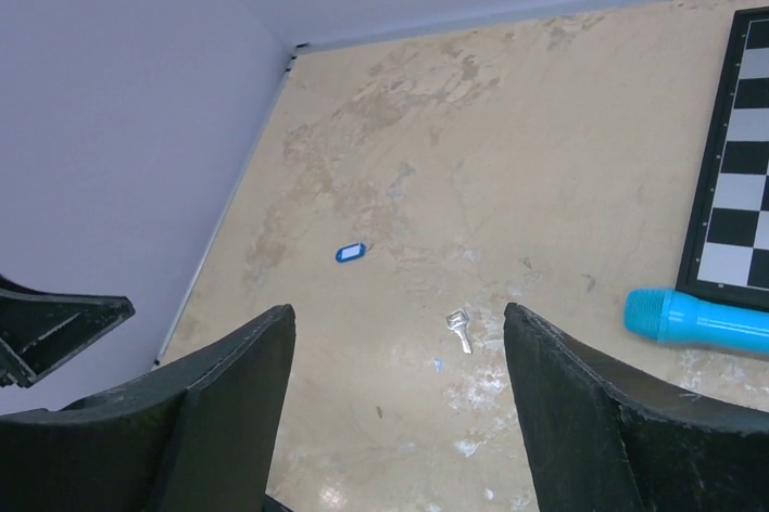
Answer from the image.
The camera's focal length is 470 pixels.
- For alignment with the chessboard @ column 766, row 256, is a rightward move of the end effector required? (yes/no)
= Yes.
- How far in front of the tool tip does the chessboard sit along the approach axis, ignoring sideways offset in inches? Just the number.
= 7.4
